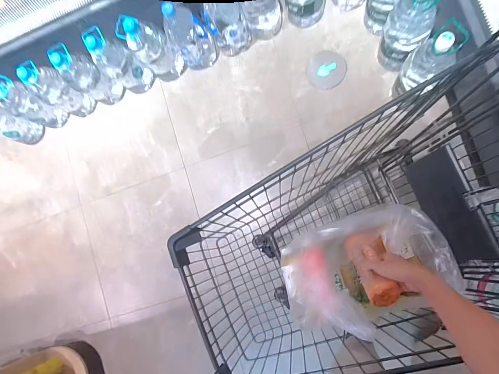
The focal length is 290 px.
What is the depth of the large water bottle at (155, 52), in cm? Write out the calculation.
Endpoints: (121, 15), (176, 79)
Real span ≈ 36.8 cm
Span in the image = sqrt((176 - 121)^2 + (79 - 15)^2) = 84 px
Distance = focal length * real span / span in the image = 290 * 36.8 / 84 = 127.0 cm
